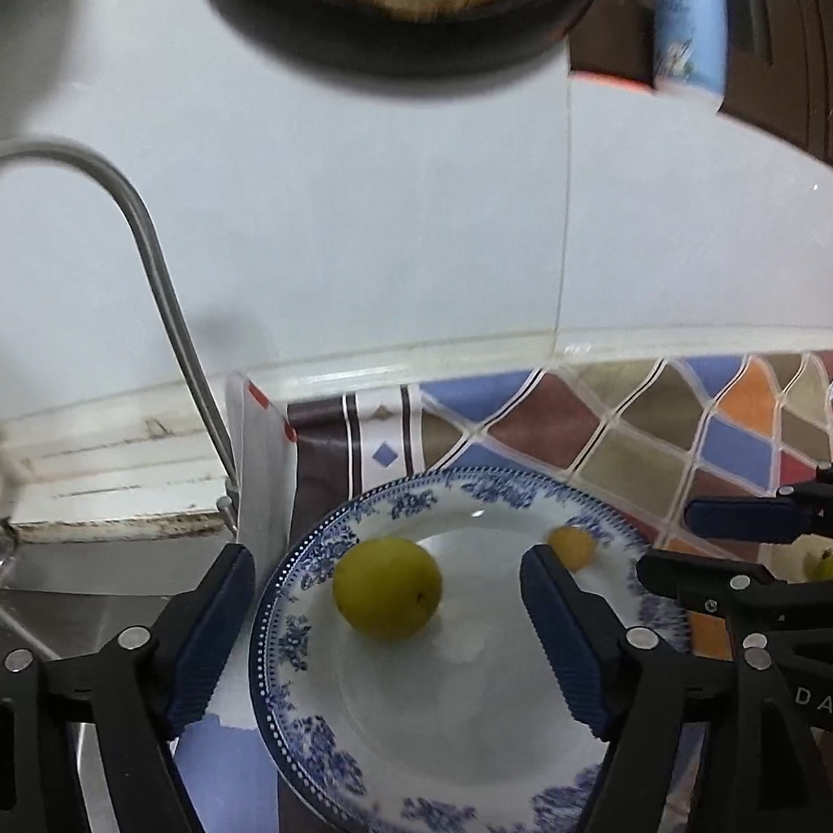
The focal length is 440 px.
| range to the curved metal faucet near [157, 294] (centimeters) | 15.6 |
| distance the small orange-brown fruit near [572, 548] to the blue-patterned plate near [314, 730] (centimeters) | 15.3 |
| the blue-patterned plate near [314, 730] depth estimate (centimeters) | 15.9 |
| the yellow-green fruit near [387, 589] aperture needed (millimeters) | 50 |
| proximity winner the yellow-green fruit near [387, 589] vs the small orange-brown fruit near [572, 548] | yellow-green fruit |
